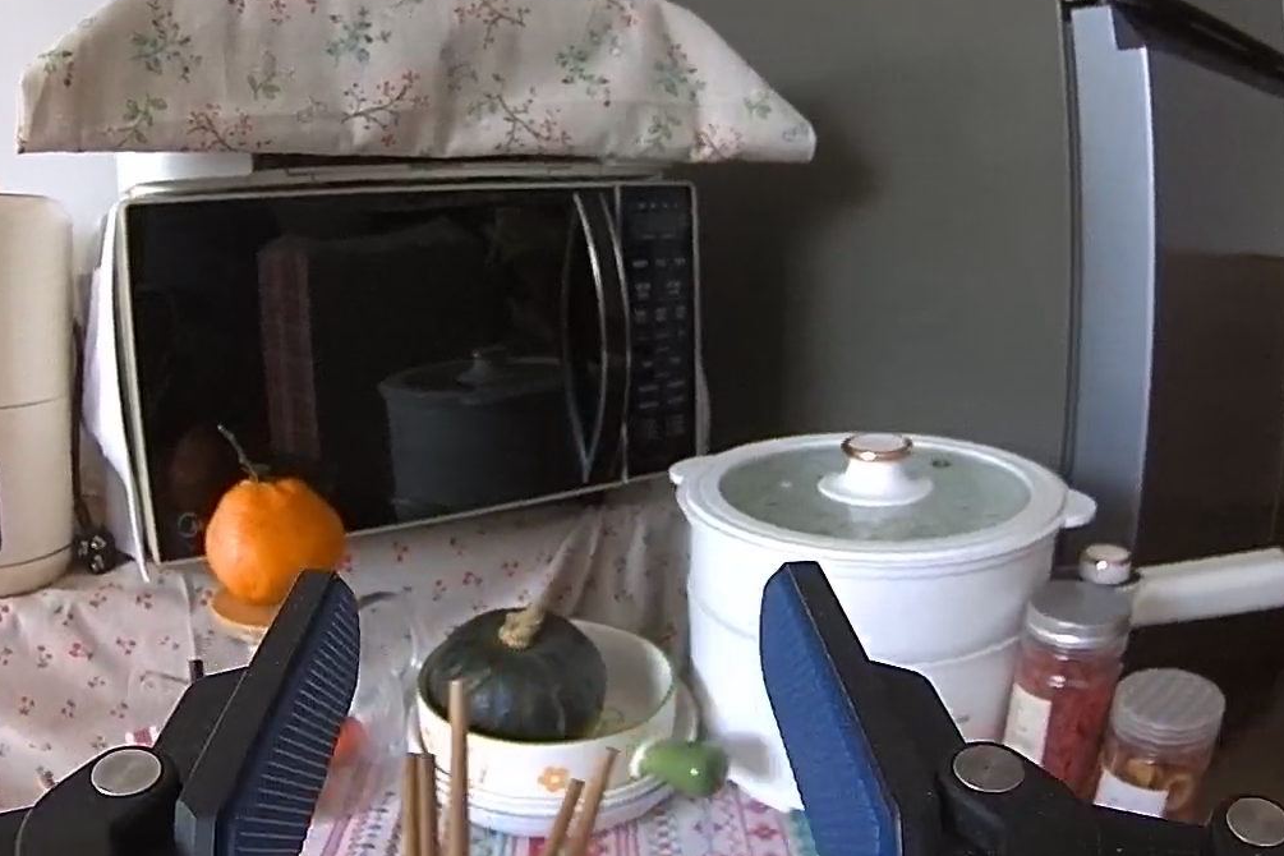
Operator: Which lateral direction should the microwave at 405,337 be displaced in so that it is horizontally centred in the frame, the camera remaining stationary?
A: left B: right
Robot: B
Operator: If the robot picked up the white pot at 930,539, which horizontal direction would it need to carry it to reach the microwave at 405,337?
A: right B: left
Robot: B
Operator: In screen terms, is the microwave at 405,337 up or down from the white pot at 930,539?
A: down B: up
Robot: B
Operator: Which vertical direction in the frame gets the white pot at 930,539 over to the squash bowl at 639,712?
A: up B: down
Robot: B
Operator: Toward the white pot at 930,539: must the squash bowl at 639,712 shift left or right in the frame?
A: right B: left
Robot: A
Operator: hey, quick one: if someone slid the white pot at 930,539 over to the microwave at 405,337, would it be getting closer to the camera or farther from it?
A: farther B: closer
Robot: A
